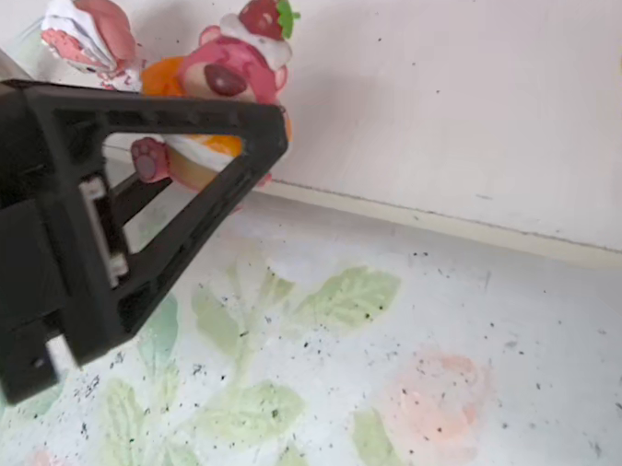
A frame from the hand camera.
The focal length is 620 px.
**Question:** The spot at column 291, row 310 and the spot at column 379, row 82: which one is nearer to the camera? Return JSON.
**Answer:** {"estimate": "spot at column 379, row 82"}

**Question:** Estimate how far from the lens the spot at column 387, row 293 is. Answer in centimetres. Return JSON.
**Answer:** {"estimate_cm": 30.6}

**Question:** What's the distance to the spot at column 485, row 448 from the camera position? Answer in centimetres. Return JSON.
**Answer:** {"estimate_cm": 26.4}

